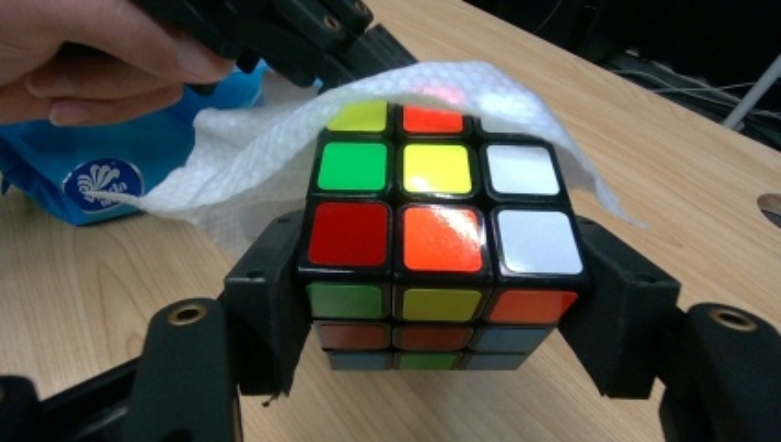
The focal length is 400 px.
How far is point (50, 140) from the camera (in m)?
0.189
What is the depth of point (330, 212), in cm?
7.0
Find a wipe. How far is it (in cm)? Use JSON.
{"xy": [258, 157], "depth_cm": 10.0}
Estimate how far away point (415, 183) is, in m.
0.076
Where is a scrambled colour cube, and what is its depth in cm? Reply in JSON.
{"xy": [442, 229], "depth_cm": 6.9}
